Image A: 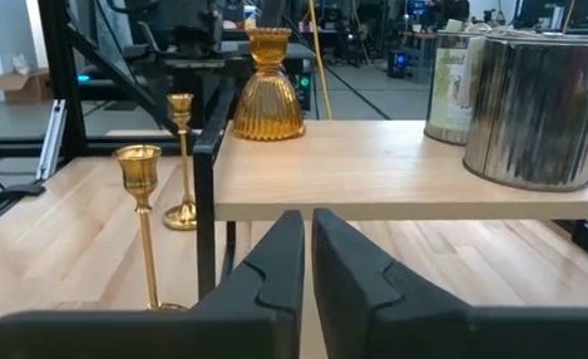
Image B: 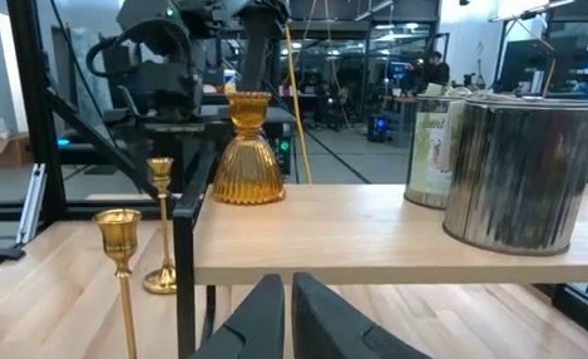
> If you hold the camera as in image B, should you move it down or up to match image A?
down
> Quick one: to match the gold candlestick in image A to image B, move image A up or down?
down
